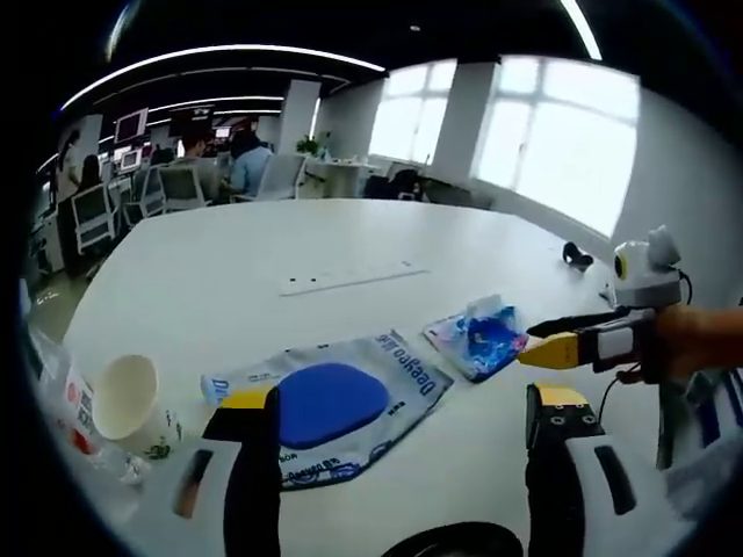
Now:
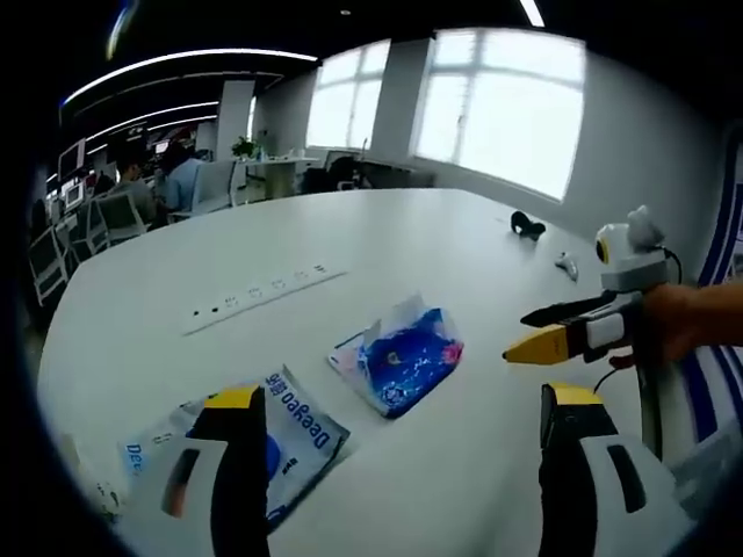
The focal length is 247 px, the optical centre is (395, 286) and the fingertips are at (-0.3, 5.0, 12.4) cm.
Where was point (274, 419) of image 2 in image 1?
[384, 369]
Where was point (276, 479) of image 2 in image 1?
[382, 419]
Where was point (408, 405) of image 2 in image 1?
[488, 374]
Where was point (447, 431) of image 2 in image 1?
[515, 398]
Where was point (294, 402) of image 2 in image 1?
[405, 356]
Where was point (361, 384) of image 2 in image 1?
[452, 354]
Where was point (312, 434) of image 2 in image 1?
[420, 383]
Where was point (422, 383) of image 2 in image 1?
[498, 360]
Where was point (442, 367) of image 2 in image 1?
[513, 351]
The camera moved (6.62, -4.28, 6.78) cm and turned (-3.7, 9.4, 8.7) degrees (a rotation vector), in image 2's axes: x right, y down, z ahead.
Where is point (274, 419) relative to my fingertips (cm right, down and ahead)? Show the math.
Same point in image 1: (384, 369)
Lens distortion: too large to triangulate
Depth ≈ 17.3 cm
Right of the camera ≈ -10.6 cm
Down from the camera ≈ 11.6 cm
From the fingertips = (right, down, depth) − fingertips = (-10.6, 11.6, 17.3) − (-0.3, 5.0, 12.4) = (-10.3, 6.6, 4.9) cm
Between the fingers? no
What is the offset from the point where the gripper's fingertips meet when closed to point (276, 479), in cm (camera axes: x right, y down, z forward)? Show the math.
Same point in image 1: (382, 419)
Lens distortion: too large to triangulate
Depth ≈ 13.0 cm
Right of the camera ≈ -9.2 cm
Down from the camera ≈ 15.0 cm
From the fingertips = (right, down, depth) − fingertips = (-9.2, 15.0, 13.0) − (-0.3, 5.0, 12.4) = (-8.9, 10.0, 0.6) cm
Between the fingers? no
